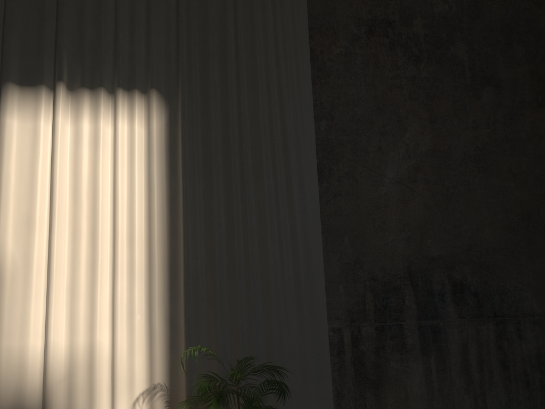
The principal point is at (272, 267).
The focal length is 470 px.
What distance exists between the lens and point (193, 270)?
522 centimetres

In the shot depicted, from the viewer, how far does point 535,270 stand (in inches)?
237

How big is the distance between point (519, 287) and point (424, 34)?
363 cm

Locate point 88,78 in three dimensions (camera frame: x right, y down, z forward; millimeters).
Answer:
(-2137, -2198, 5420)

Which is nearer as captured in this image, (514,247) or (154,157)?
(154,157)

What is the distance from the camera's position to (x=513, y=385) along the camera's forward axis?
18.7ft

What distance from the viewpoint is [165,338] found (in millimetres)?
5052

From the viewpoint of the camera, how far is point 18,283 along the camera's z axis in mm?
4923

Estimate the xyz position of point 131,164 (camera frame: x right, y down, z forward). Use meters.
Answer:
(-1.60, -1.18, 5.31)

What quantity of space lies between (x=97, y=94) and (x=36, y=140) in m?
0.86

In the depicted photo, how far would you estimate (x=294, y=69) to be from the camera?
19.2 ft

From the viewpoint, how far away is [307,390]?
17.0ft

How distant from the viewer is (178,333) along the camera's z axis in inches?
200

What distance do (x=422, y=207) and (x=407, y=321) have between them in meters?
1.47

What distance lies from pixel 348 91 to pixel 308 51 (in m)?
0.71

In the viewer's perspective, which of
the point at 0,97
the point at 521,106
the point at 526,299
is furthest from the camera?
the point at 521,106

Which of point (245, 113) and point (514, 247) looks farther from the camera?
point (514, 247)

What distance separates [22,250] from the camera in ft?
16.4

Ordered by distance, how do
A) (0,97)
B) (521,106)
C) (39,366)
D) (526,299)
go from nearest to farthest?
1. (39,366)
2. (0,97)
3. (526,299)
4. (521,106)

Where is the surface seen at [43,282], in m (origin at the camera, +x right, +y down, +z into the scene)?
(-2.44, 0.16, 5.00)

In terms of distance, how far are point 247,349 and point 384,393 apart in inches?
67.3

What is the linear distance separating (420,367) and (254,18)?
15.5ft

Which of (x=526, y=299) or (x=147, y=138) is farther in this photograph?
(x=526, y=299)
